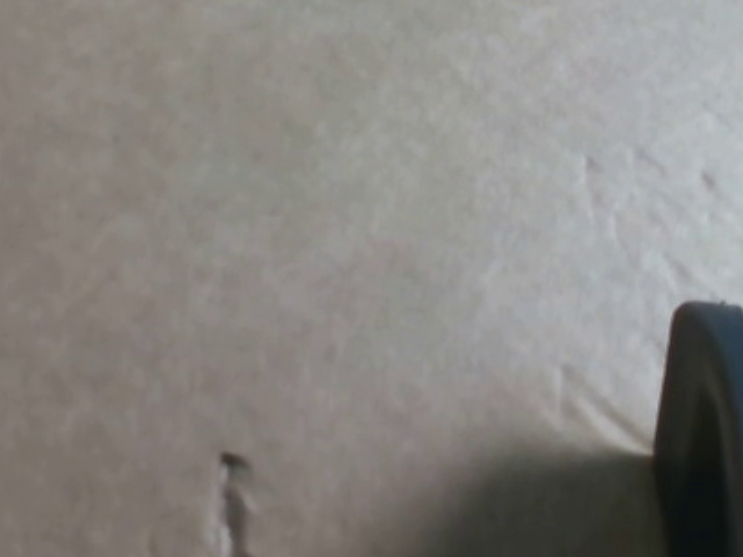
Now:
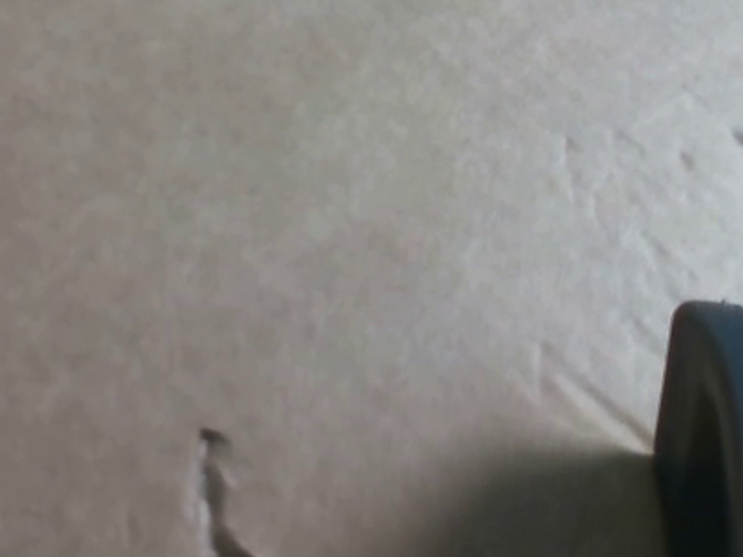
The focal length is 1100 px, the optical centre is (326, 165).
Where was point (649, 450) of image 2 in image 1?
on the gripper
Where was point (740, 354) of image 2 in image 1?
on the gripper
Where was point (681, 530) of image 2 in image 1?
on the gripper
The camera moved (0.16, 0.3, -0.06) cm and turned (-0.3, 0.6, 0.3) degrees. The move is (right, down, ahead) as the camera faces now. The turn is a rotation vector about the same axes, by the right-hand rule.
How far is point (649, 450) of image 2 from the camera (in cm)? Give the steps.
In image 1: it moves with the camera, so can't triangulate
Estimated depth: about 12.5 cm
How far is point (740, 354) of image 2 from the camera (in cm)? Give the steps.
In image 1: it moves with the camera, so can't triangulate
Estimated depth: about 10.2 cm
